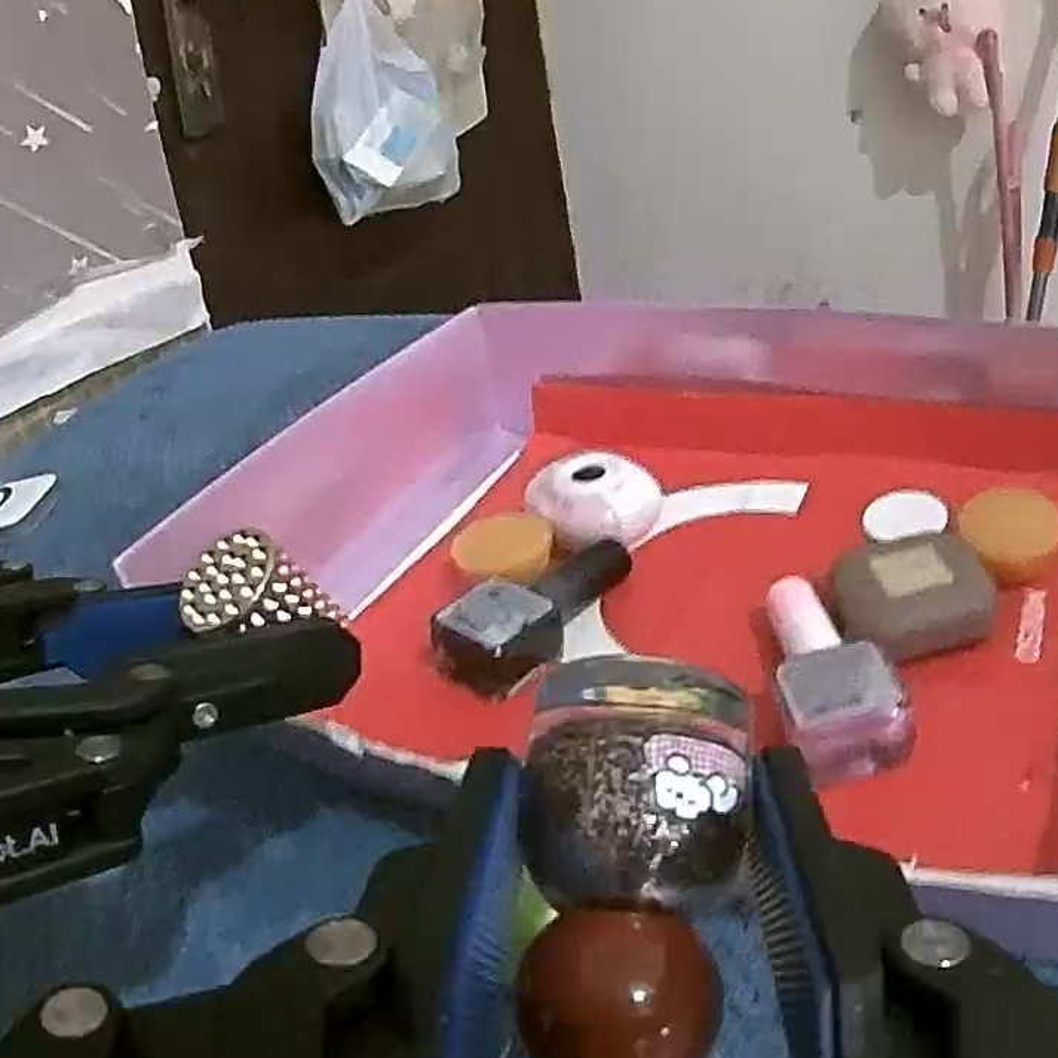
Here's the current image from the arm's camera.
true width of the pink-capped bottle (centimeters): 3.2
the pink-capped bottle vs the pink cap closest: pink-capped bottle
